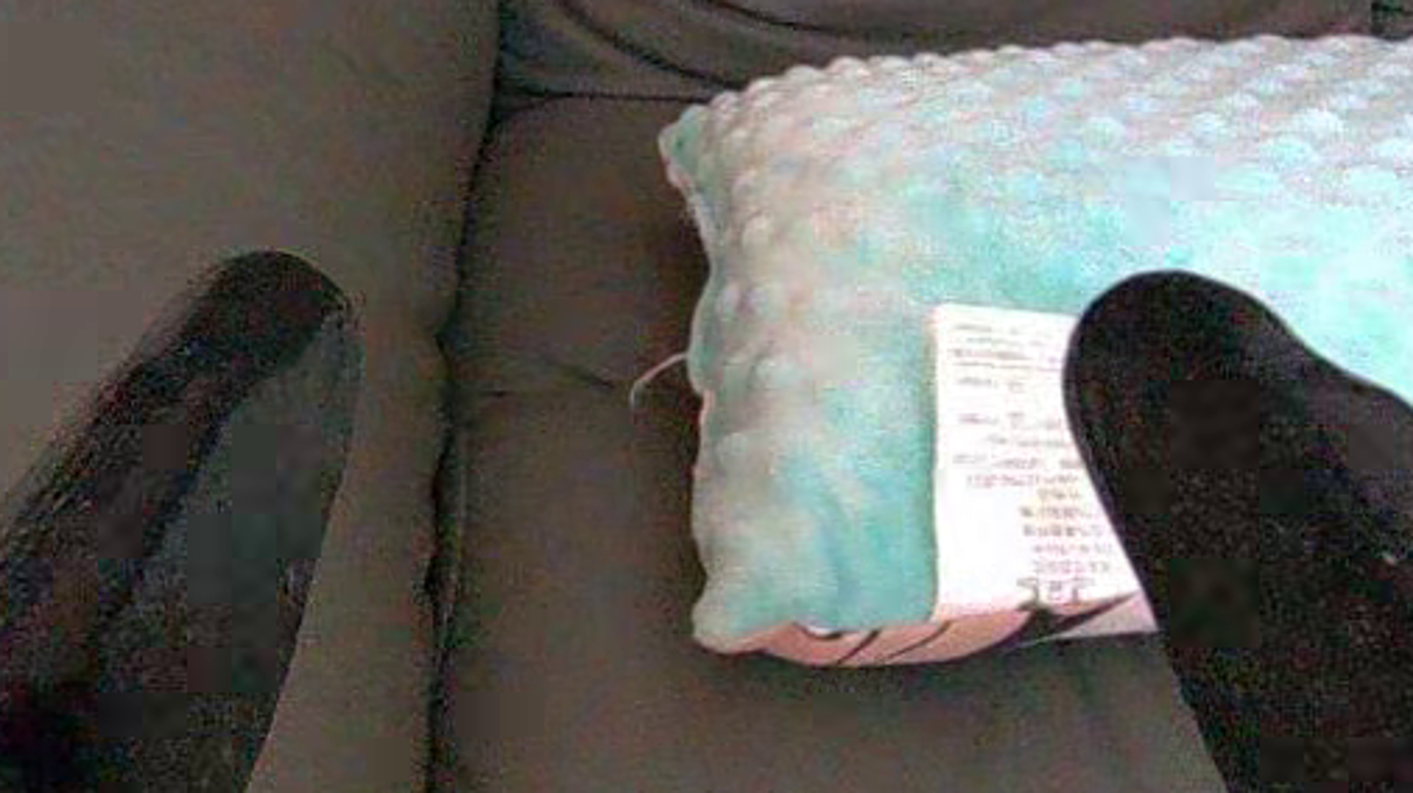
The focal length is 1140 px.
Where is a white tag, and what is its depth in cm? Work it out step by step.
Position in the image: (1029, 537)
Edge pixels: (1040, 313), (1042, 606)
Apparent size = √((1042 − 1040)² + (606 − 313)²) = 293 px
Real size ≈ 6.0 cm
Distance = focal length × real size ÷ apparent size = 1140 × 6.0 ÷ 293 = 23.3 cm
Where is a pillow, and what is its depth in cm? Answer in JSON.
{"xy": [908, 219], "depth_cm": 25.7}
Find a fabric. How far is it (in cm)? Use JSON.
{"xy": [196, 43], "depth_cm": 30.2}
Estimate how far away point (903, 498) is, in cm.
22.9
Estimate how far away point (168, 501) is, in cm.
6.7
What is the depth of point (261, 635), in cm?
8.0
